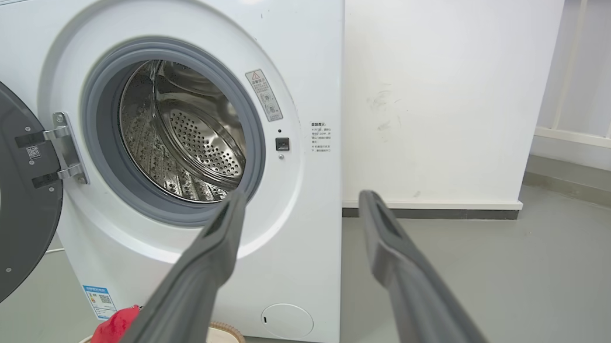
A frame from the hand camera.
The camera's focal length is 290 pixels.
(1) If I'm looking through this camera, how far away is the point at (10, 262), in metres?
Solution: 0.455 metres
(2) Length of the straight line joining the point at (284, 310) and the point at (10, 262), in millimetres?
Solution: 500 millimetres
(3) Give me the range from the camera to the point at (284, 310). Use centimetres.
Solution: 59.3 centimetres
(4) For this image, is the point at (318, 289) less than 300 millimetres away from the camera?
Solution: No
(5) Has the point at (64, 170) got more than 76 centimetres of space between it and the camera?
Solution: No
